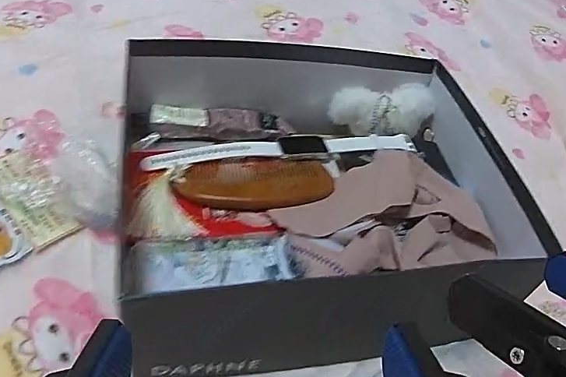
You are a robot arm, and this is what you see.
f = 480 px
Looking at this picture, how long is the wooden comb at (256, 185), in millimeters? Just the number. 128
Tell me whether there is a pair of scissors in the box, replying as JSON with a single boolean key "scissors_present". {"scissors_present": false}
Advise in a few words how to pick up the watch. Gently, by its strap, avoiding the screen.
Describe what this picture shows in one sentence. An open dark box holding a white-strapped watch, a wooden comb, folded pinkish fabric, a fluffy white item and some packets sits on a pink patterned cloth, with parts of a gripper at the edges.
